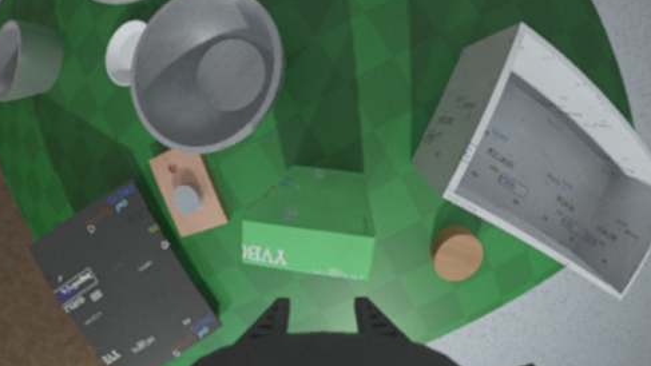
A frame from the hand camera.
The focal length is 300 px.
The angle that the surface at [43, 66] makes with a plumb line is 6 deg.
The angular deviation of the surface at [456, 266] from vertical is 90 deg.
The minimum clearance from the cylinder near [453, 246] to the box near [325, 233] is 0.07 meters.
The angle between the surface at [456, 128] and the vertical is 0 deg.
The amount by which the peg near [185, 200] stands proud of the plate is 0.01 meters.
